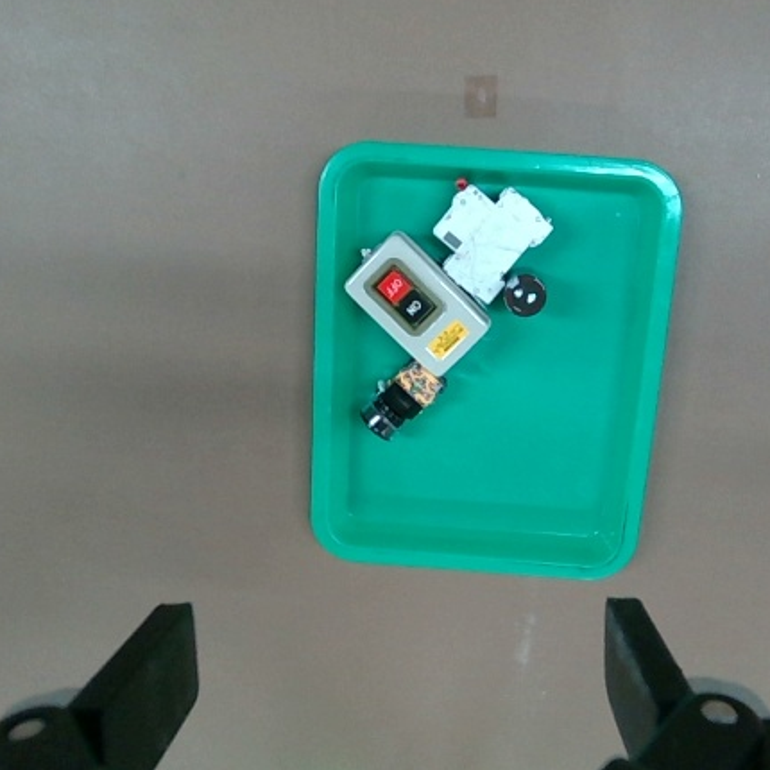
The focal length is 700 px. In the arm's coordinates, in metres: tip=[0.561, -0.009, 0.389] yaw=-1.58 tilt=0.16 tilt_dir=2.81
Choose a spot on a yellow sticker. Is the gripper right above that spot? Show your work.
Yellow sticker: pixel (452, 335)
Going straight down, the gripper lands at: (457, 325)
Gap right in the image ≈ -0.004 m
Gap up in the image ≈ -0.008 m
Image right, in the arm's axes = (cos(yaw), sin(yaw)) = (cos(-1.58), sin(-1.58)) = (-0.009, -1.000)
Image up, in the arm's axes = (-sin(yaw), cos(yaw)) = (1.000, -0.009)
Move = gap right * image right + gap up * image up = -0.004 * (-0.009, -1.000) + (-0.008) * (1.000, -0.009) = (-0.008, 0.004) m
Goal = tip + move = (0.561, -0.009) + (-0.008, 0.004) = (0.553, -0.005) m
Distance to move = sqrt((-0.008)^2 + 0.004^2) = 0.009 m
Lined up (within 0.02 m)? 0.009 < 0.02, so yes
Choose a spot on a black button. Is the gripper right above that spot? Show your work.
Black button: pixel (416, 307)
Going straight down, the gripper lands at: (457, 325)
Gap right in the image ≈ -0.029 m
Gap up in the image ≈ 0.014 m
Image right, in the arm's axes = (cos(yaw), sin(yaw)) = (cos(-1.58), sin(-1.58)) = (-0.009, -1.000)
Image up, in the arm's axes = (-sin(yaw), cos(yaw)) = (1.000, -0.009)
Move = gap right * image right + gap up * image up = -0.029 * (-0.009, -1.000) + 0.014 * (1.000, -0.009) = (0.014, 0.029) m
Goal = tip + move = (0.561, -0.009) + (0.014, 0.029) = (0.575, 0.020) m
Distance to move = sqrt(0.014^2 + 0.029^2) = 0.032 m
Lined up (within 0.02 m)? 0.032 >= 0.02, so no
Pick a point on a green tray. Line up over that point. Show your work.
Green tray: pixel (516, 477)
Going straight down, the gripper lands at: (457, 325)
Gap right in the image ≈ 0.045 m
Gap up in the image ≈ -0.140 m
Image right, in the arm's axes = (cos(yaw), sin(yaw)) = (cos(-1.58), sin(-1.58)) = (-0.009, -1.000)
Image up, in the arm's axes = (-sin(yaw), cos(yaw)) = (1.000, -0.009)
Move = gap right * image right + gap up * image up = 0.045 * (-0.009, -1.000) + (-0.140) * (1.000, -0.009) = (-0.140, -0.044) m
Goal = tip + move = (0.561, -0.009) + (-0.140, -0.044) = (0.421, -0.053) m
Distance to move = sqrt((-0.140)^2 + (-0.044)^2) = 0.147 m
Lined up before the move (within 0.02 m)? 0.147 >= 0.02, so no
